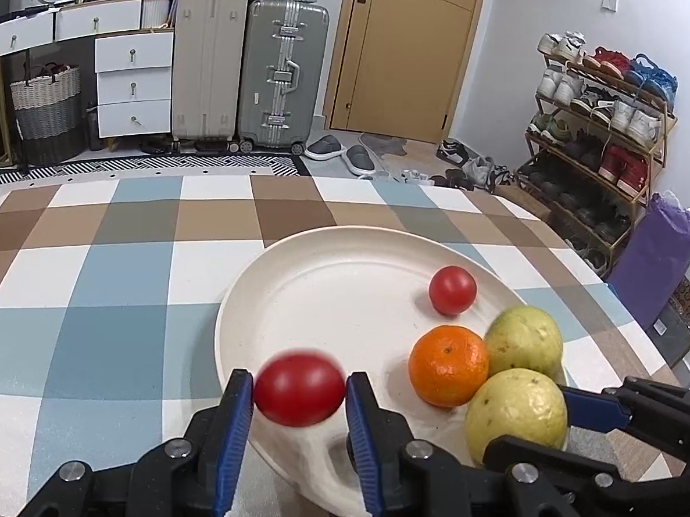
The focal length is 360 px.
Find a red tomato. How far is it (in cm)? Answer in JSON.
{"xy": [300, 395], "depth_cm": 10.8}
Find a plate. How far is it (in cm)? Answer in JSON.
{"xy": [310, 283], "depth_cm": 21.8}
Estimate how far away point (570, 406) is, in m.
0.129
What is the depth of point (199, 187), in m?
0.311
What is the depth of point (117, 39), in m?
1.053
